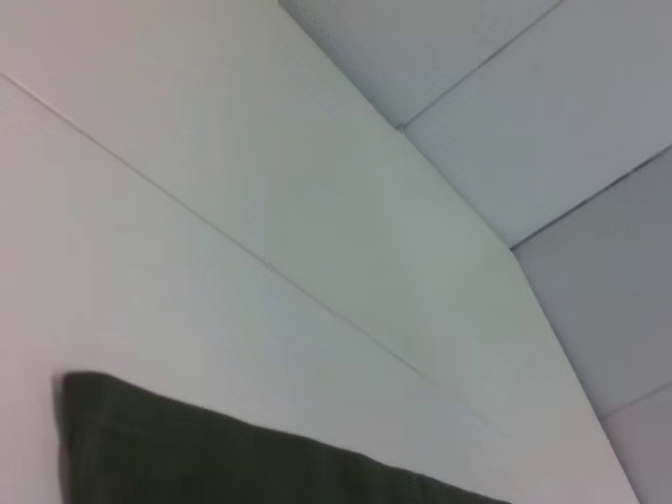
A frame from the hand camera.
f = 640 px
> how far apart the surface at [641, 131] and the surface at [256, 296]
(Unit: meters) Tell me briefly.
Estimated: 0.915 metres.
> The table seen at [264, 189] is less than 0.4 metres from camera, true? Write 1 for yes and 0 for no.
0
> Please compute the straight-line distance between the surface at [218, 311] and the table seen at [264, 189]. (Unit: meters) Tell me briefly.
roughly 0.161 metres
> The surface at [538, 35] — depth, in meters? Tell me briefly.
I'd estimate 0.942 metres.
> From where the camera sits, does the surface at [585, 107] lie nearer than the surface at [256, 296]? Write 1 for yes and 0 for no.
0
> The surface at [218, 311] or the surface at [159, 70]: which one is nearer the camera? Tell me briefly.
The surface at [218, 311], by the look of it.
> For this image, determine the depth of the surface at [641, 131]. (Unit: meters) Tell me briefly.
Approximately 1.068 metres.
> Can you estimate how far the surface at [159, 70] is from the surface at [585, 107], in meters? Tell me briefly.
~0.783 metres
